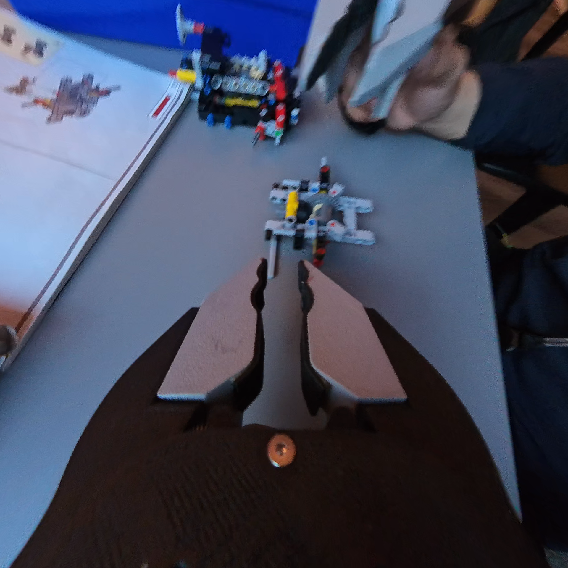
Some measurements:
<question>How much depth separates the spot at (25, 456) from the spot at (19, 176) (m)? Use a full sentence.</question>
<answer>The depth gap between the spot at (25, 456) and the farther spot at (19, 176) is 0.046 m.</answer>
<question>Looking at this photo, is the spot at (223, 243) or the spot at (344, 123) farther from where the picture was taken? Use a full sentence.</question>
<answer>As for the spot at (223, 243) and the spot at (344, 123), the farther away is the spot at (344, 123).</answer>
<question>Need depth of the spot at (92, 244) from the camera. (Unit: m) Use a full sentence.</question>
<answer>The z-distance from the camera to the spot at (92, 244) is 0.166 m.</answer>
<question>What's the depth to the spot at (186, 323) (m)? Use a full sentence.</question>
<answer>The spot at (186, 323) lies at roughly 0.087 m from the camera.</answer>
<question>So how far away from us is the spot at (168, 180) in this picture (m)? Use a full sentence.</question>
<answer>The range from the camera to the spot at (168, 180) is 0.197 m.</answer>
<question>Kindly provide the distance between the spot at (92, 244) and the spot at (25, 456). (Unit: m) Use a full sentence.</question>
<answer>A straight line from the spot at (92, 244) to the spot at (25, 456) would be 0.124 m long.</answer>
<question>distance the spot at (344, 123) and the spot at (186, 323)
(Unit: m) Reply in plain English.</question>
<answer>Straight-line distance, the spot at (344, 123) to the spot at (186, 323): 0.288 m.</answer>
